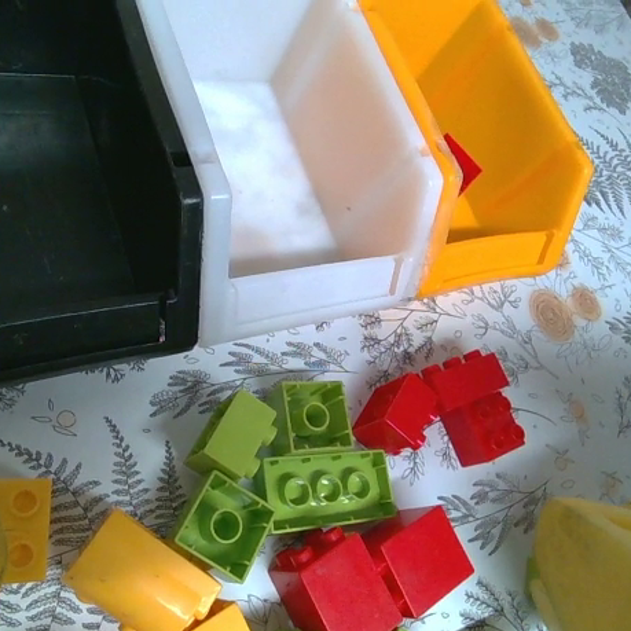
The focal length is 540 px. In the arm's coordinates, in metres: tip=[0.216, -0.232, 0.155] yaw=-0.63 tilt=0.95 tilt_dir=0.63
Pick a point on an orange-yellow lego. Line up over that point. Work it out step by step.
Orange-yellow lego: pixel (21, 501)
Where the gripper would land: (145, 553)
Offset right in the image ≈ -0.042 m
Offset up in the image ≈ 0.015 m
Image right, in the arm's axes = (cos(yaw), sin(yaw)) = (cos(-0.63), sin(-0.63)) = (0.808, -0.589)
Image up, in the arm's axes = (-sin(yaw), cos(yaw)) = (0.589, 0.808)
Move = offset right × image right + offset up × image up = -0.042 × (0.808, -0.589) + 0.015 × (0.589, 0.808) = (-0.025, 0.037) m
Target = tip + move = (0.216, -0.232) + (-0.025, 0.037) = (0.191, -0.195) m
Length of the move = √((-0.025)² + 0.037²) = 0.045 m
Lined up before the move (within 0.02 m)? 0.045 ≥ 0.02, so no
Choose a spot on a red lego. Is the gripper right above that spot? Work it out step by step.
Red lego: pixel (331, 590)
Where the gripper would land: (145, 553)
Offset right in the image ≈ 0.074 m
Offset up in the image ≈ -0.013 m
Image right, in the arm's axes = (cos(yaw), sin(yaw)) = (cos(-0.63), sin(-0.63)) = (0.808, -0.589)
Image up, in the arm's axes = (-sin(yaw), cos(yaw)) = (0.589, 0.808)
Move = offset right × image right + offset up × image up = 0.074 × (0.808, -0.589) + (-0.013) × (0.589, 0.808) = (0.052, -0.054) m
Target = tip + move = (0.216, -0.232) + (0.052, -0.054) = (0.268, -0.286) m
Length of the move = √(0.052² + (-0.054)²) = 0.075 m
Lined up (within 0.02 m)? 0.075 ≥ 0.02, so no
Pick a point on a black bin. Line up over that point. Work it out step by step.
Black bin: pixel (8, 195)
Where the gripper would land: (145, 553)
Offset right in the image ≈ -0.070 m
Offset up in the image ≈ 0.152 m
Image right, in the arm's axes = (cos(yaw), sin(yaw)) = (cos(-0.63), sin(-0.63)) = (0.808, -0.589)
Image up, in the arm's axes = (-sin(yaw), cos(yaw)) = (0.589, 0.808)
Move = offset right × image right + offset up × image up = -0.070 × (0.808, -0.589) + 0.152 × (0.589, 0.808) = (0.033, 0.164) m
Target = tip + move = (0.216, -0.232) + (0.033, 0.164) = (0.249, -0.068) m
Length of the move = √(0.033² + 0.164²) = 0.167 m
Lined up before the move (within 0.02 m)? 0.167 ≥ 0.02, so no
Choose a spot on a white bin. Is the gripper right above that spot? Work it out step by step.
White bin: pixel (319, 175)
Where the gripper would land: (145, 553)
Offset right in the image ≈ 0.089 m
Offset up in the image ≈ 0.206 m
Image right, in the arm's axes = (cos(yaw), sin(yaw)) = (cos(-0.63), sin(-0.63)) = (0.808, -0.589)
Image up, in the arm's axes = (-sin(yaw), cos(yaw)) = (0.589, 0.808)
Move = offset right × image right + offset up × image up = 0.089 × (0.808, -0.589) + 0.206 × (0.589, 0.808) = (0.193, 0.114) m
Target = tip + move = (0.216, -0.232) + (0.193, 0.114) = (0.409, -0.118) m
Length of the move = √(0.193² + 0.114²) = 0.224 m
Lined up (within 0.02 m)? 0.224 ≥ 0.02, so no
